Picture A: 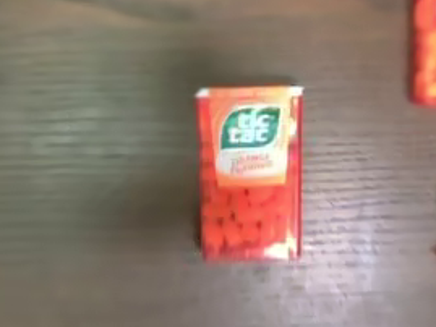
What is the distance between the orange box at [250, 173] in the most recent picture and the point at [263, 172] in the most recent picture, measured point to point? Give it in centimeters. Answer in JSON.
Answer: {"estimate_cm": 0.5}
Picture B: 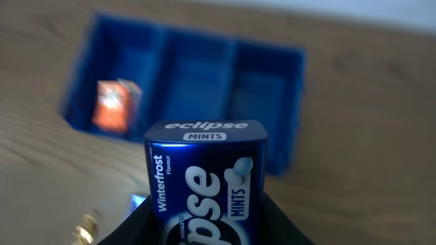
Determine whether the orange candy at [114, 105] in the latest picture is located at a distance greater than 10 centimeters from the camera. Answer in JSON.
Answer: {"estimate": true}
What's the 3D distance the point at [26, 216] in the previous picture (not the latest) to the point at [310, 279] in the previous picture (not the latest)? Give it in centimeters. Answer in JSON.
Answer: {"estimate_cm": 11.2}
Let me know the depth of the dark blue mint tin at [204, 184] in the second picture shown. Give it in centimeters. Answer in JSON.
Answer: {"estimate_cm": 6.2}
